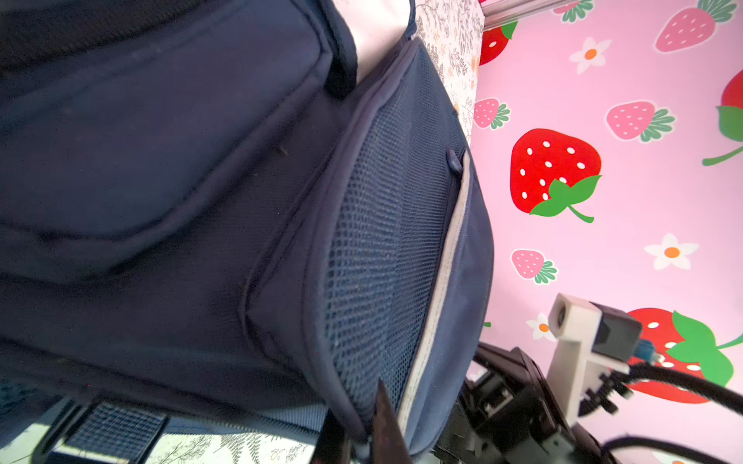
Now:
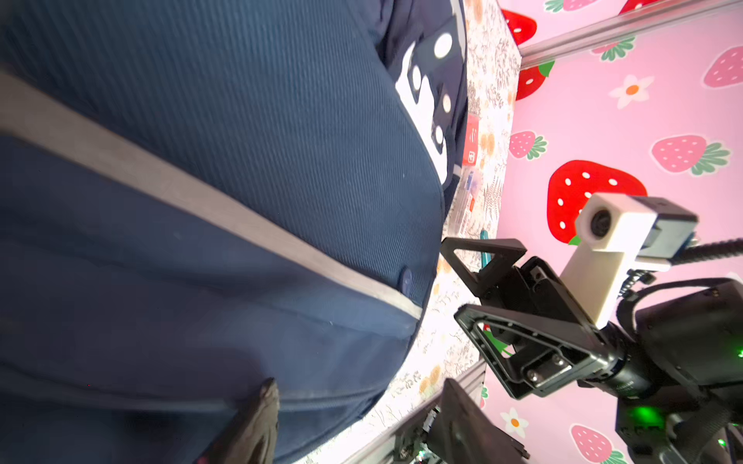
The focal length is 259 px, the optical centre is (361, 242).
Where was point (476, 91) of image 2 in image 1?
[439, 58]
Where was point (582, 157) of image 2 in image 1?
[543, 126]
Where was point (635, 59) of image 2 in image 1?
[594, 21]
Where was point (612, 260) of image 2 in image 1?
moved
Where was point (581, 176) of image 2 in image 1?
[542, 145]
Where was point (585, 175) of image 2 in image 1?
[546, 144]
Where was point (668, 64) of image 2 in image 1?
[625, 26]
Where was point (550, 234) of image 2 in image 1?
[513, 205]
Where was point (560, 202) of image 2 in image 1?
[522, 172]
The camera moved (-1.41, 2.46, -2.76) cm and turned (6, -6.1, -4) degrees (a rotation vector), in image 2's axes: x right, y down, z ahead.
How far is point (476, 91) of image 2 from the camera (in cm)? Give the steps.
Same point in image 1: (439, 58)
Lens distortion: small, but non-square pixels can throw off triangulation
Depth by eye: about 47.1 cm
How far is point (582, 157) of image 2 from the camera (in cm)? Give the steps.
Same point in image 1: (543, 126)
Lens distortion: small
Corrected for the turn = (543, 126) rotated by (-6, 6.1, 4) degrees = (586, 163)
Disparity in y = 163 - 157 = 6 px, too small to triangulate
Depth by eye: about 58.3 cm
